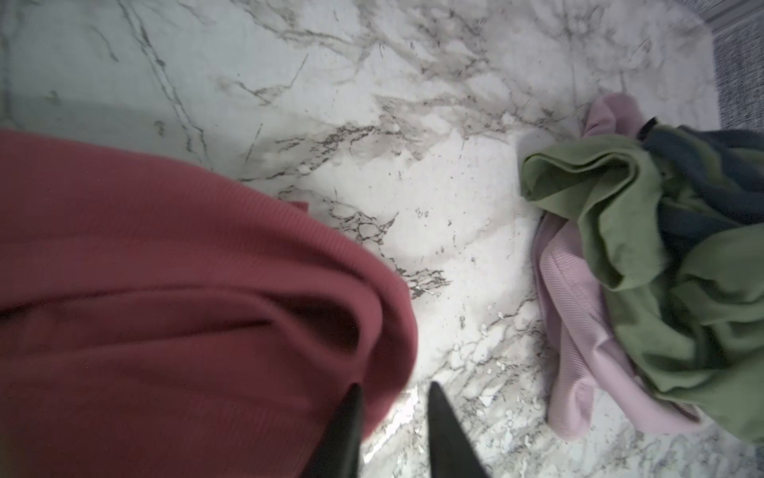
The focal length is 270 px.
<question>fingertips to the pale pink cloth seen at (595, 365), forward component along the tool axis only (inches)?</question>
<answer>approximately 2.5in</answer>
<question>What's the remaining forward stroke to the green cloth seen at (685, 307) (inches)?</question>
<answer>approximately 3.1in</answer>
<question>What's the left-right separation from the fingertips to the green cloth seen at (685, 307) (inches)?</question>
<answer>right by 7.9in</answer>
<question>The pale pink cloth seen at (595, 365) is on the left or the right of the end effector?</question>
<answer>right</answer>
